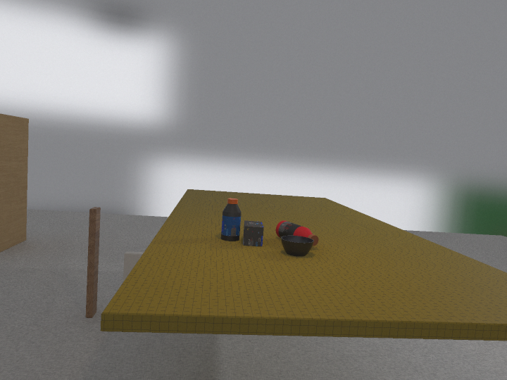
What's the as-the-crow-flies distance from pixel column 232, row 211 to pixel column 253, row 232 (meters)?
Around 0.090 m.
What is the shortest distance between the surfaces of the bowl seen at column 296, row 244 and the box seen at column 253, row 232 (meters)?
Around 0.059 m.
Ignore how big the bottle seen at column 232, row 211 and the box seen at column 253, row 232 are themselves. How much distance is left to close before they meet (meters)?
Around 0.011 m.
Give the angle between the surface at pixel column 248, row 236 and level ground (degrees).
Around 90 deg.
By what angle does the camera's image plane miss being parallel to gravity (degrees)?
Around 5 deg.
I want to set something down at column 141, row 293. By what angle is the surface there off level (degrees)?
Around 0 deg.
